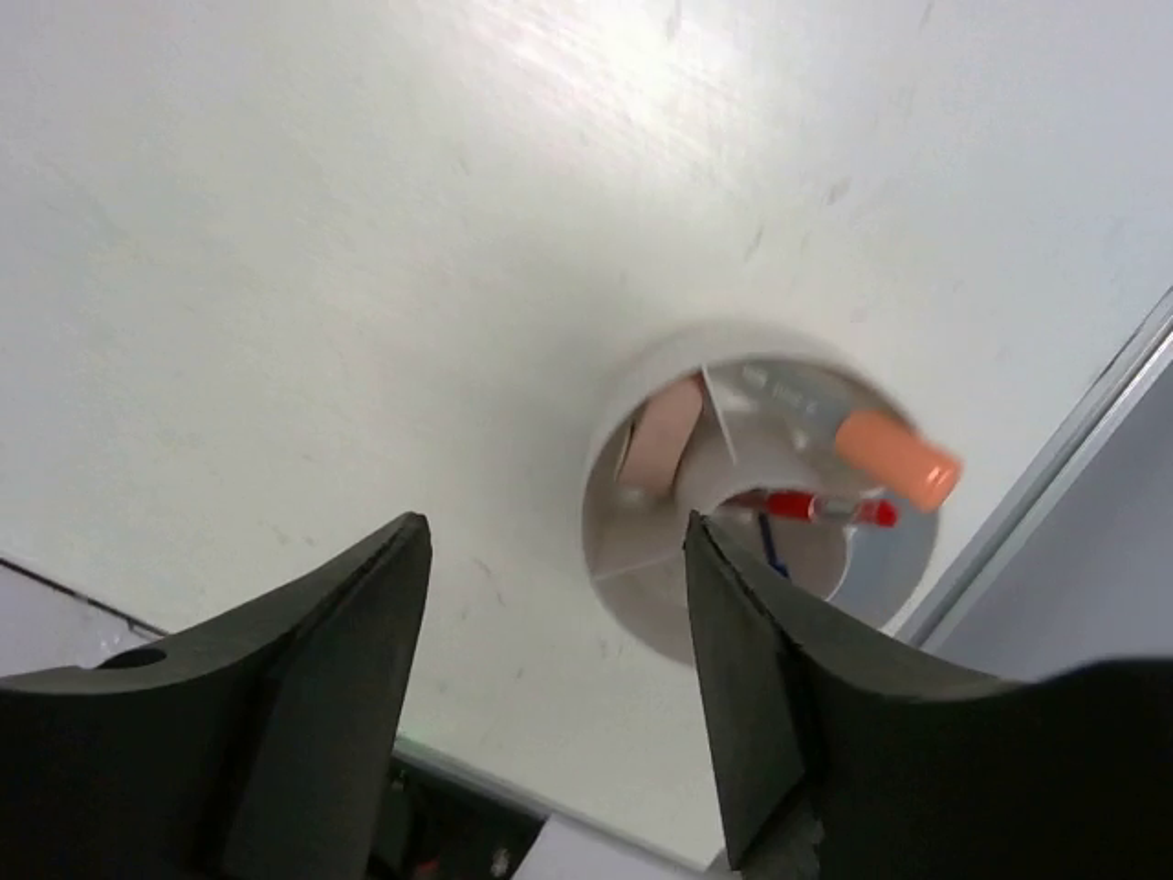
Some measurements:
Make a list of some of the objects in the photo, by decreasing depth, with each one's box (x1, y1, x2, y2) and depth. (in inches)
1. white round pen holder: [581, 326, 937, 664], 12.3 in
2. pink eraser: [616, 376, 704, 499], 12.1 in
3. orange marker: [740, 361, 962, 512], 10.7 in
4. red pen: [728, 491, 898, 528], 10.0 in

